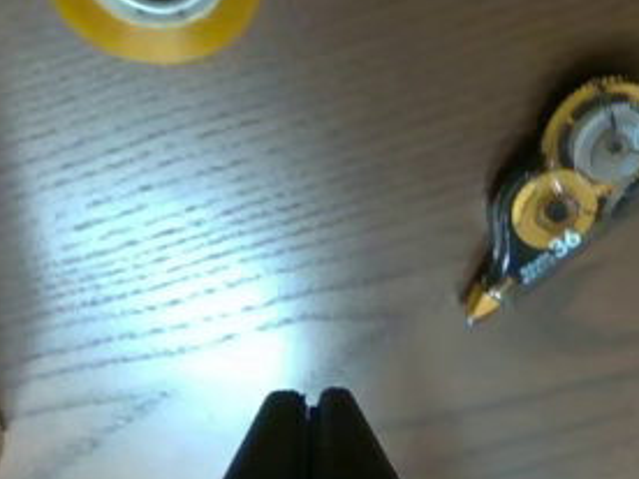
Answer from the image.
Estimate depth: the surface at (89, 61). A rough figure will do.
Answer:
Approximately 22 centimetres.
what is distance of the surface at (540, 237) to the camera
A rough figure will do.
Answer:
Approximately 25 centimetres.
Between the surface at (410, 89) and the surface at (28, 102), what's the distance? A rough figure will do.
Answer:
Approximately 12 centimetres.
